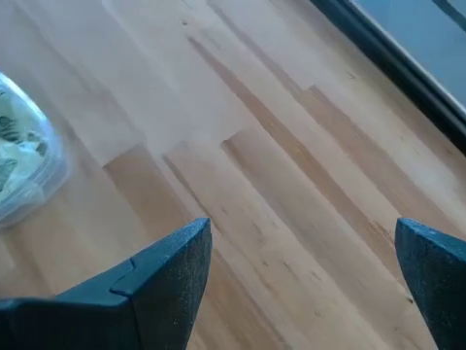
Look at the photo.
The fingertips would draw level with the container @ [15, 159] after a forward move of 11.6 centimeters.
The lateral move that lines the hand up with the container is 19.9 centimeters to the left.
